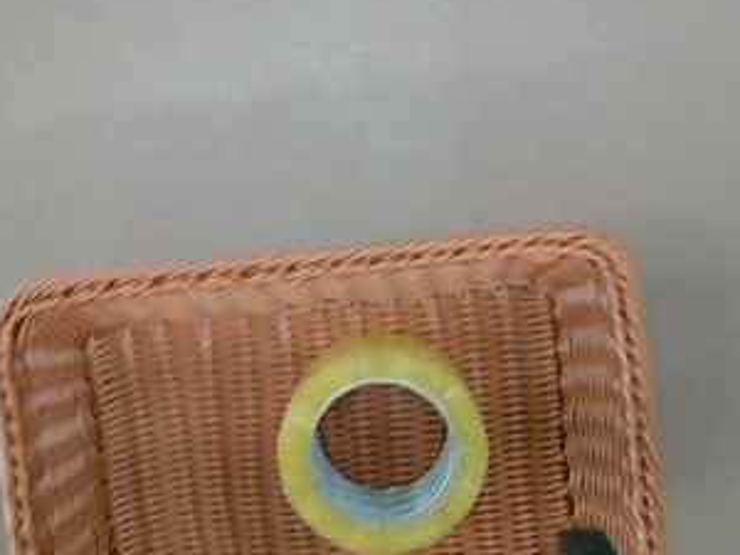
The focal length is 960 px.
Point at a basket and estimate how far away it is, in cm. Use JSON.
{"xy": [48, 455], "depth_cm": 52.6}
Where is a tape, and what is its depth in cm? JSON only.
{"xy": [383, 445], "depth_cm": 56.0}
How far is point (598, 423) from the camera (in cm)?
53.3
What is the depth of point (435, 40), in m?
0.555
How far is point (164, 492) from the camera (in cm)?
56.1
